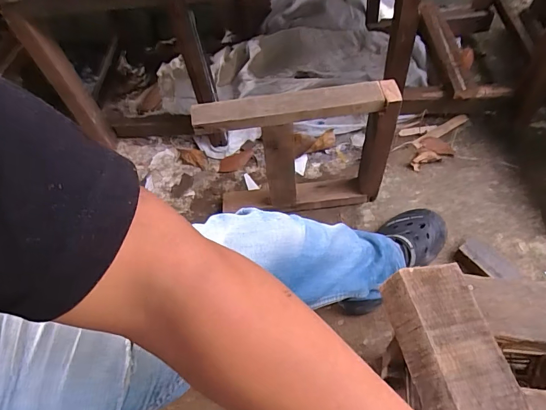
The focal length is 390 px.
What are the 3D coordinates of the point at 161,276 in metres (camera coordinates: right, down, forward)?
(-0.054, 0.035, 0.190)

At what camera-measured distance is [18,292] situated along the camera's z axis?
0.542 ft

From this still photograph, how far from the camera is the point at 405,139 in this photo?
39.72 inches

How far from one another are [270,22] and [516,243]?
0.90 metres

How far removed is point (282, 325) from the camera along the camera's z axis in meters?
0.21

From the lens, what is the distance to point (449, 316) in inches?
12.95

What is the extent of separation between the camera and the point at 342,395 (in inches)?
8.47

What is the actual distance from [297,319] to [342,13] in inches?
44.45

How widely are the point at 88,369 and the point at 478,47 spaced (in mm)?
1313

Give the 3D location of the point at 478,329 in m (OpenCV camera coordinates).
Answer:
(0.173, 0.104, 0.328)

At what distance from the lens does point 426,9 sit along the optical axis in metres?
1.11

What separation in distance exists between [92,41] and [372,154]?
92.5 cm

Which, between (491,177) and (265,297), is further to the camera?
(491,177)

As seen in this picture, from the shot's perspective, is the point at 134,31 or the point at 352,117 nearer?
the point at 352,117

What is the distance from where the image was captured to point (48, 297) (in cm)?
17.0

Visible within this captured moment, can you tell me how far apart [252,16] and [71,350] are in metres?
1.13

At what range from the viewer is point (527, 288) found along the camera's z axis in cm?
38.3

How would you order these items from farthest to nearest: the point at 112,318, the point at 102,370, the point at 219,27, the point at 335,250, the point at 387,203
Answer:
the point at 219,27 → the point at 387,203 → the point at 335,250 → the point at 102,370 → the point at 112,318

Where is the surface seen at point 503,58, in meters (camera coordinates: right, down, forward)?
(0.714, -0.455, 1.210)

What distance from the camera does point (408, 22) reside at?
77.1 centimetres

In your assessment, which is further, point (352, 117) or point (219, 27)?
point (219, 27)

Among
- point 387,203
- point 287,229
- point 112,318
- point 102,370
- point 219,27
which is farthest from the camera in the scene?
point 219,27

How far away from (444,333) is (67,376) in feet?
1.08
